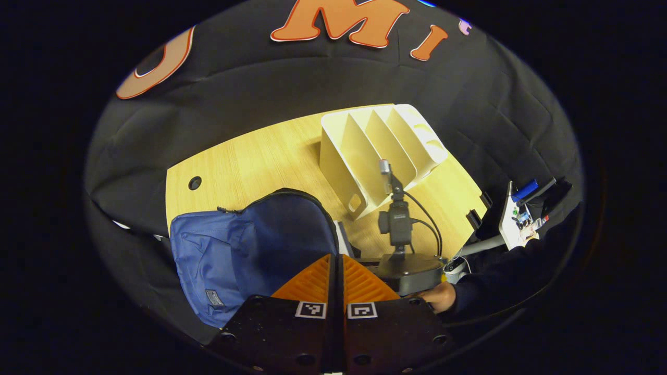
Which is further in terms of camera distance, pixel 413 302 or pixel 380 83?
pixel 380 83

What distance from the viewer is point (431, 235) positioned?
438mm

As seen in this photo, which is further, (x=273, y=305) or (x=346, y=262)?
(x=346, y=262)

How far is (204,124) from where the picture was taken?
36.7 centimetres

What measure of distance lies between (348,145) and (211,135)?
466 mm

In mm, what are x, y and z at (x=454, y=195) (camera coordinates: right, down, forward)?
(477, 13, 523)

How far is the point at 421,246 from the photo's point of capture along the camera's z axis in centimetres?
41.8

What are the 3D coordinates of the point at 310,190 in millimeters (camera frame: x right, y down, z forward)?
(-60, -6, 469)

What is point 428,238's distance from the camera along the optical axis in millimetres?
432

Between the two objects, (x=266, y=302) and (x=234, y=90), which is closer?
(x=266, y=302)

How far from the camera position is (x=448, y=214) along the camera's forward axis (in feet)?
1.574

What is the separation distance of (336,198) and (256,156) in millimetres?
310

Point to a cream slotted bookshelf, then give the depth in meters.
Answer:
(375,151), 0.360 meters

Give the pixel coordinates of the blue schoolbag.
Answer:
(234,250)

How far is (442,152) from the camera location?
42.1 cm

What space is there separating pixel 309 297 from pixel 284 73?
0.545 m

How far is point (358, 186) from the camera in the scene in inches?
12.76

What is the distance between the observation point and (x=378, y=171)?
0.381 metres

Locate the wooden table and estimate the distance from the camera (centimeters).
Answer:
(250, 161), 48.9 centimeters

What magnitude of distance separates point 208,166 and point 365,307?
0.611 m
